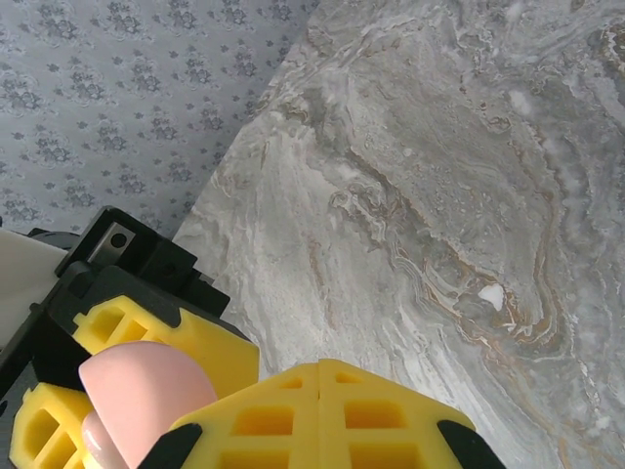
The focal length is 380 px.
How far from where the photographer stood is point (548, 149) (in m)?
0.316

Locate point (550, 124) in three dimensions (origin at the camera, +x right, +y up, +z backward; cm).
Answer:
(20.1, 9.3, -32.2)

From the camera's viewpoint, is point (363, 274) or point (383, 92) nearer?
point (363, 274)

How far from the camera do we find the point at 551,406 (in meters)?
0.260

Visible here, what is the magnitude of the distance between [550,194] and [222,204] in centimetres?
48.5

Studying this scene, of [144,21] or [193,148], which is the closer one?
[144,21]

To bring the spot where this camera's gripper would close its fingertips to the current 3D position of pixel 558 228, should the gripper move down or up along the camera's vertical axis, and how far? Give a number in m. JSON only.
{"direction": "up", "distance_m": 0.040}

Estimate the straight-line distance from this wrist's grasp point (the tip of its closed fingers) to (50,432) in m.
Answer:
0.087

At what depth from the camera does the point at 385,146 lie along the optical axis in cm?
44.0

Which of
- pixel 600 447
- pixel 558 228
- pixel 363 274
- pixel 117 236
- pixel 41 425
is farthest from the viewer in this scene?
pixel 363 274

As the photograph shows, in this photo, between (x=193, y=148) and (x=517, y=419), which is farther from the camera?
(x=193, y=148)

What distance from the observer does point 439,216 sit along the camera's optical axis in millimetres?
365

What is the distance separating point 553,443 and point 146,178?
687 millimetres

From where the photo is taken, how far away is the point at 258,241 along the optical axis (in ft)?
1.783

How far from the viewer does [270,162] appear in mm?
586

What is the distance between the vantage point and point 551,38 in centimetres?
34.6

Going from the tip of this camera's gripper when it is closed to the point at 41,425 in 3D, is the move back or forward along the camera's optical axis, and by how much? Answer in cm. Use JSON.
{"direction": "forward", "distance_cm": 2.0}

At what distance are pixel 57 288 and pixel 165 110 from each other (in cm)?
60.9

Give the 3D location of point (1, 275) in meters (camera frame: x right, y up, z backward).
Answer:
(-0.103, -0.014, -0.125)

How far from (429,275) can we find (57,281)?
0.294m

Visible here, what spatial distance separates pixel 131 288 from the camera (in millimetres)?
110

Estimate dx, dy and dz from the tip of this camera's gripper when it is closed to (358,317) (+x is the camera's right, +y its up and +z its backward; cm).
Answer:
(4.4, -4.9, -29.5)

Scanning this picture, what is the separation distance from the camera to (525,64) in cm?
35.5

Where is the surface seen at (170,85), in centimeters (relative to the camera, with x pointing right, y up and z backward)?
(-24.4, 25.2, -64.4)

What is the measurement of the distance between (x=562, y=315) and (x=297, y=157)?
0.380 meters

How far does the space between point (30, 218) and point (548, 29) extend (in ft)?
2.495

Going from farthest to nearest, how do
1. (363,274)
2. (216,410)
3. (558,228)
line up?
1. (363,274)
2. (558,228)
3. (216,410)
